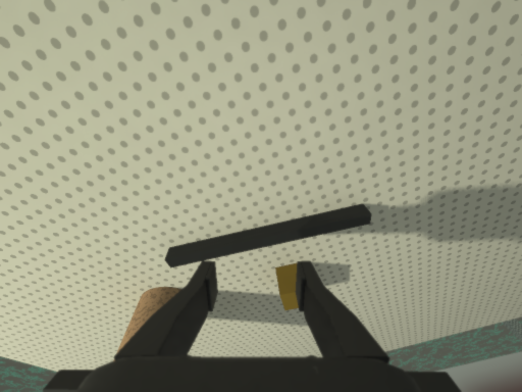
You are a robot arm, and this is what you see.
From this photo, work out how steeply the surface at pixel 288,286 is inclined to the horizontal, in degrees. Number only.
90
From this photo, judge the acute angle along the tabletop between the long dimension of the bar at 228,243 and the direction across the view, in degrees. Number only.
13
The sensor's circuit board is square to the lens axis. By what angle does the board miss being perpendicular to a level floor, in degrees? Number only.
56
